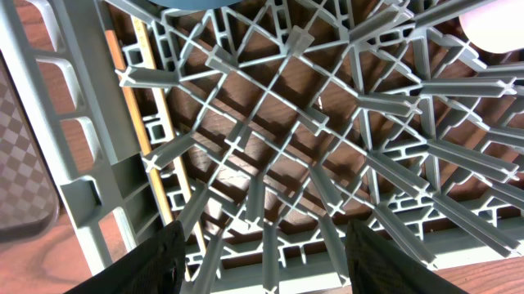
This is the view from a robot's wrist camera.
Q1. Give me the in-plane correction for aiming the gripper at the pale pink cup at <500, 23>. Round it.
A1. right 17 cm and up 7 cm

Q2. Tell me how much farther the gripper must advance to line up with the pale pink cup at <500, 23>. Round it.
A2. ~13 cm

